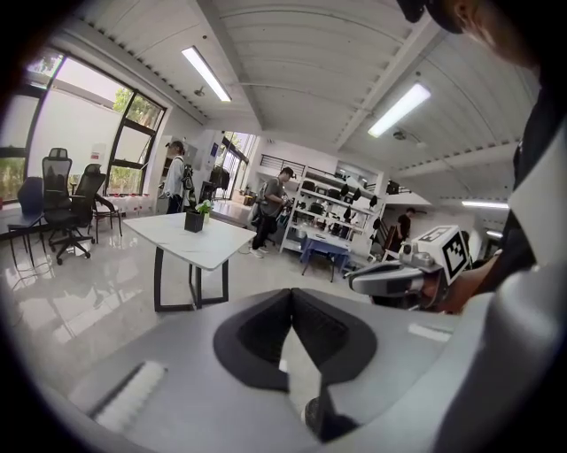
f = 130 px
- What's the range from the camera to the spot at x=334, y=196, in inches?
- Roughly 112.7 inches
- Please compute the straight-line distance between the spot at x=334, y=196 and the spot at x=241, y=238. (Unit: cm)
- Roughly 251.2 centimetres
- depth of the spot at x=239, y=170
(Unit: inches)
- Roughly 196.9 inches
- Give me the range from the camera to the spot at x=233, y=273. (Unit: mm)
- Roughly 1669 millimetres
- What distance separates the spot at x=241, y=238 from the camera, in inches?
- Roughly 36.2 inches
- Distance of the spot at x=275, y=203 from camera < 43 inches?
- Nope
